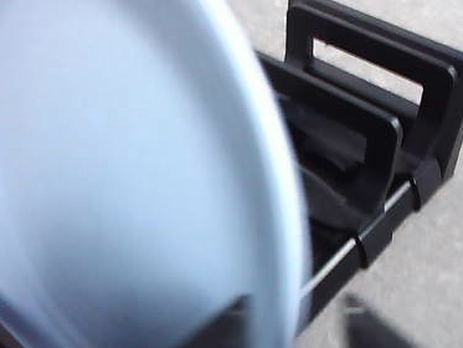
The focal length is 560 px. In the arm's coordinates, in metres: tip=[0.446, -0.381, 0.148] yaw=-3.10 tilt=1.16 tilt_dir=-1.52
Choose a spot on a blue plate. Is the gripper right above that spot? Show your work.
Blue plate: at (88, 160)
Where the gripper would land: (296, 333)
Gap right in the image ≈ -0.068 m
Gap up in the image ≈ 0.067 m
Image right, in the arm's axes = (cos(yaw), sin(yaw)) = (cos(-3.10), sin(-3.10)) = (-0.999, -0.042)
Image up, in the arm's axes = (-sin(yaw), cos(yaw)) = (0.042, -0.999)
Move = gap right × image right + gap up × image up = -0.068 × (-0.999, -0.042) + 0.067 × (0.042, -0.999) = (0.071, -0.064) m
New position = tip + move = (0.446, -0.381) + (0.071, -0.064) = (0.517, -0.445) m
Length of the move = √(0.071² + (-0.064)²) = 0.096 m
Lined up (within 0.02 m)? 0.096 ≥ 0.02, so no
